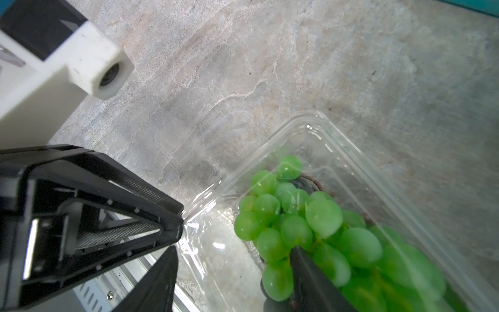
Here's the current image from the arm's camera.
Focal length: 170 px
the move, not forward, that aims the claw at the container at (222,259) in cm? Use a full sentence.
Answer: For the TCP to aim directly at the container at (222,259), the required in-plane correction is 2.0 cm left and 8.4 cm down.
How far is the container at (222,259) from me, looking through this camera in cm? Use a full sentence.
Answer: Seen from the camera, the container at (222,259) lies at a depth of 18.3 cm.
